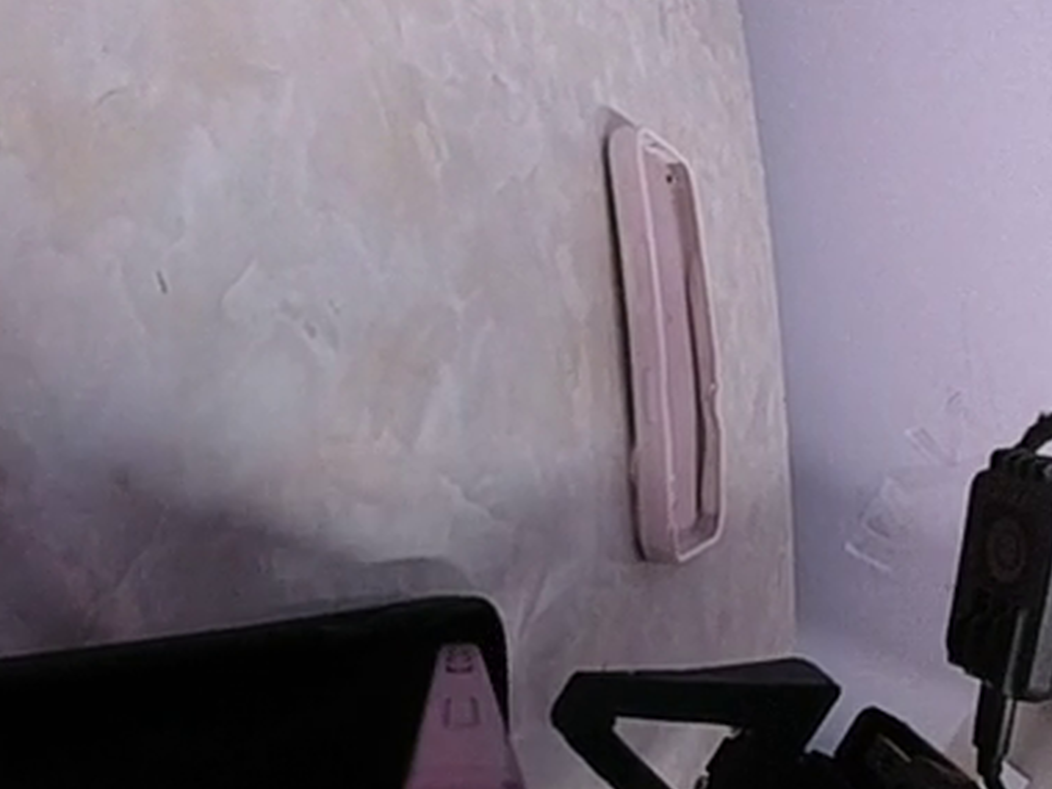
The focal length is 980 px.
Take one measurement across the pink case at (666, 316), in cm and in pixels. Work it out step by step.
Physical size ≈ 15.7 cm
Edges: (652, 134), (685, 556)
Size in the image = sqrt((685 - 652)^2 + (556 - 134)^2) = 423 px
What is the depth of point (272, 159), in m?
0.169
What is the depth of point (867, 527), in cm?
61.2
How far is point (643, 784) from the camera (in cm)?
24.6
